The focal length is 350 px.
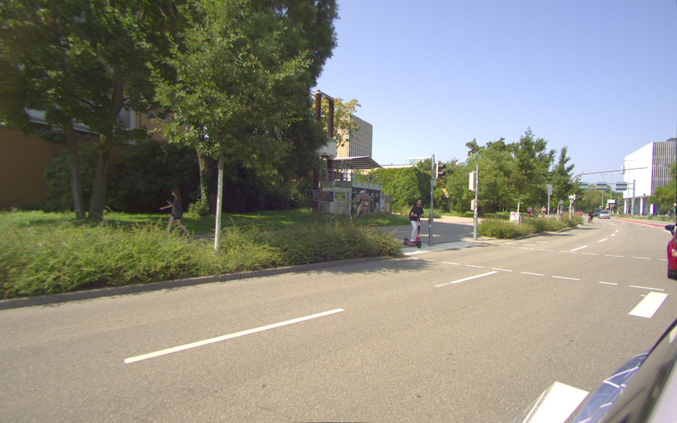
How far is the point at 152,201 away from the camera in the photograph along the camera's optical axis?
23.5 metres

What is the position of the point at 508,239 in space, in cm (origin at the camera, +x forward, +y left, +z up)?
(1687, -843, -149)

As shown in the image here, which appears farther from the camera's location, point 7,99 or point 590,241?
point 590,241

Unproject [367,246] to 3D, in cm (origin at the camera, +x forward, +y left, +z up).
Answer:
(1006, -98, -108)

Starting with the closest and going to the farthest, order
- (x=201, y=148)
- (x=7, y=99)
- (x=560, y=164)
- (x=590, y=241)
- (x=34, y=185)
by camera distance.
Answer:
1. (x=201, y=148)
2. (x=7, y=99)
3. (x=590, y=241)
4. (x=34, y=185)
5. (x=560, y=164)

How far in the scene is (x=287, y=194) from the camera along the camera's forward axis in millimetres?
31506

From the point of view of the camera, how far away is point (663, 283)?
713 cm

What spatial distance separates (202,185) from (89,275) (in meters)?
14.3

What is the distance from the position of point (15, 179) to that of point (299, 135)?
16552 mm

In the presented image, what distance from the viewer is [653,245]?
48.7ft

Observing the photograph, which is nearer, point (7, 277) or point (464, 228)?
point (7, 277)

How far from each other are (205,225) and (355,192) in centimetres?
1231

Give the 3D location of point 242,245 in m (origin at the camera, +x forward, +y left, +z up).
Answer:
(8.06, 2.10, -0.83)

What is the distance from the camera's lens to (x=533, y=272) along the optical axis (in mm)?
8338

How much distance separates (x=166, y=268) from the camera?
6.69m

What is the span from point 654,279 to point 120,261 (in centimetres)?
1081

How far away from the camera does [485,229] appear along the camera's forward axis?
1870cm

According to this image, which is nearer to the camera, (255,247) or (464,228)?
(255,247)

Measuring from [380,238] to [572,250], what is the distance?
773 cm

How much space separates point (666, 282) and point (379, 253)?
6.61 metres

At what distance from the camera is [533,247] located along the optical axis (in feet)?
44.2

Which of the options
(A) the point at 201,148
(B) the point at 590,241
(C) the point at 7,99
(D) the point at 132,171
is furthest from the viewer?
(D) the point at 132,171

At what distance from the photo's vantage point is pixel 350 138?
52228 millimetres
